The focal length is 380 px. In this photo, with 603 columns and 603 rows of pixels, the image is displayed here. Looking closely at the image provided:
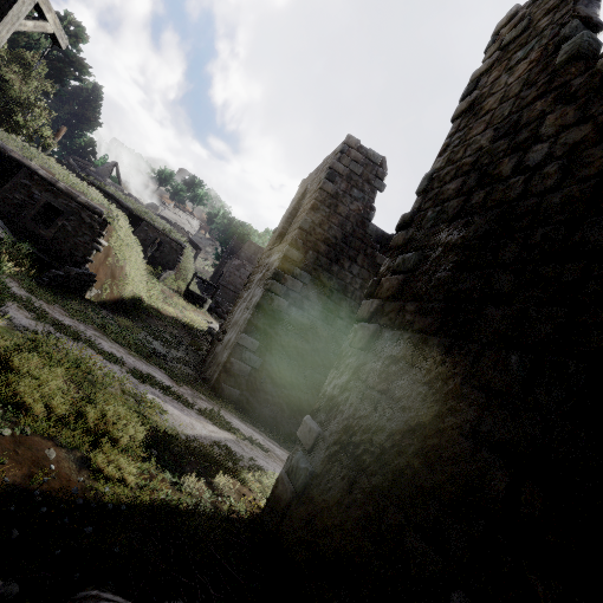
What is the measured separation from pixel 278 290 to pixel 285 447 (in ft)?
16.3

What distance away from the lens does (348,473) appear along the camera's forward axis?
174 inches

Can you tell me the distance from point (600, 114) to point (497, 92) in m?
2.68

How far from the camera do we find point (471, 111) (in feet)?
20.9

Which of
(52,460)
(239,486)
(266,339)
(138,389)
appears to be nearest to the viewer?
(52,460)

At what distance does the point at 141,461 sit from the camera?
16.7 feet

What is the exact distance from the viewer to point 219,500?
5.73 m

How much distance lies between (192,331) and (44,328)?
13451 millimetres

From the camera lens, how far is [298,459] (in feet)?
18.3

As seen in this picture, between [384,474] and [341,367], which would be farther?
[341,367]

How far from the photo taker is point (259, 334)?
13003mm

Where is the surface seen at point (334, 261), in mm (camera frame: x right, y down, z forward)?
(1175, -1466, 13736)

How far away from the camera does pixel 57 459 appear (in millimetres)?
4072

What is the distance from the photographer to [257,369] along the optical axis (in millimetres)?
12972

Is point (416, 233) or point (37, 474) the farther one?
point (416, 233)

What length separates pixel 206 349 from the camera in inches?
764

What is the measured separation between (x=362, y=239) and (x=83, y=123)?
2315 inches

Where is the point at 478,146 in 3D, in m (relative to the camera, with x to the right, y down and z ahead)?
(2.62, -2.31, 5.52)

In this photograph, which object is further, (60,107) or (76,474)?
(60,107)

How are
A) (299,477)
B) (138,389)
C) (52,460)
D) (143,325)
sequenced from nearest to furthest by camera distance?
1. (52,460)
2. (299,477)
3. (138,389)
4. (143,325)

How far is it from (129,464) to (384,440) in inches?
120

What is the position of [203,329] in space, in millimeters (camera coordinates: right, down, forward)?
(-5779, 1600, 22394)

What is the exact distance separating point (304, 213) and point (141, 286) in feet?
32.3
